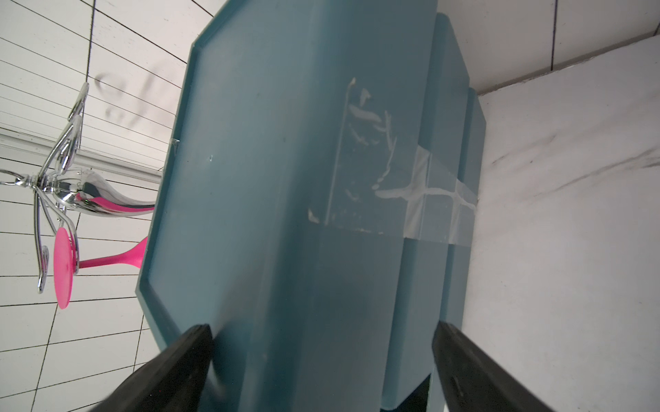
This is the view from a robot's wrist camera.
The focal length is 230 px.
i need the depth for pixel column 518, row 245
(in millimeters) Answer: I'd estimate 205 millimeters.
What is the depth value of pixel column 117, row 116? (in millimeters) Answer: 395 millimeters.
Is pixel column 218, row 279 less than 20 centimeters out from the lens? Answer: yes
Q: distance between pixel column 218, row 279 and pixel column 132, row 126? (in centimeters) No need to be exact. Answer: roughly 48 centimeters
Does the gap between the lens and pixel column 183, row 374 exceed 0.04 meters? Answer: yes
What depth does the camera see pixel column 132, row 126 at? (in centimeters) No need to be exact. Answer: 43 centimeters.
